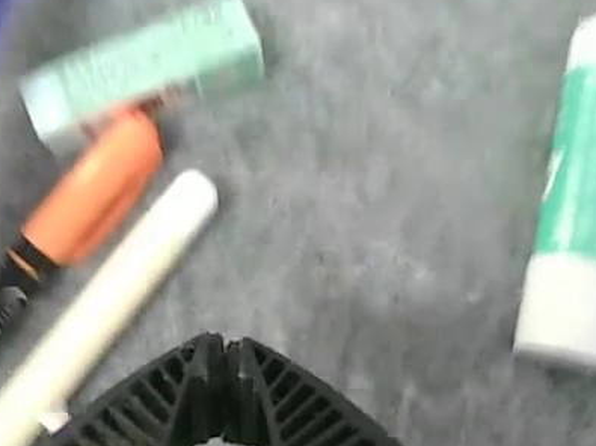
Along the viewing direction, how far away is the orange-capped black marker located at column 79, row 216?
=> 0.165 meters.
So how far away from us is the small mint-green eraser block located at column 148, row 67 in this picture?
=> 0.168 meters.
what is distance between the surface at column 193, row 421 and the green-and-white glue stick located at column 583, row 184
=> 0.101 meters.
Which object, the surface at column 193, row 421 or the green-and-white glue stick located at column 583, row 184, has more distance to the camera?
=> The green-and-white glue stick located at column 583, row 184.
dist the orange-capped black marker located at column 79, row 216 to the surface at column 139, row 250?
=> 0.017 meters.
